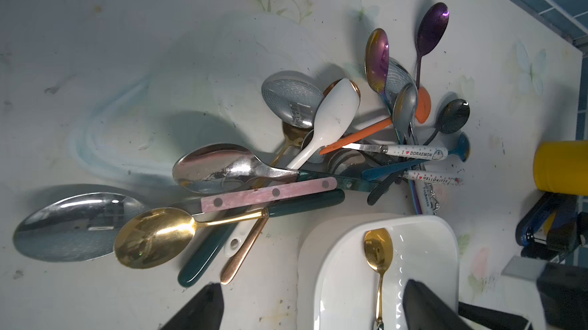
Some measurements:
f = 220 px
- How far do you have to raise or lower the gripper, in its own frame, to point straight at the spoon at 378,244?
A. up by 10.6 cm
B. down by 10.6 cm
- B. down by 10.6 cm
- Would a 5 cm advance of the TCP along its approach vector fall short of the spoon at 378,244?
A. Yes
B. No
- A. Yes
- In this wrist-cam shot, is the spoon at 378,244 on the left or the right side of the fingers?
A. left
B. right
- B. right
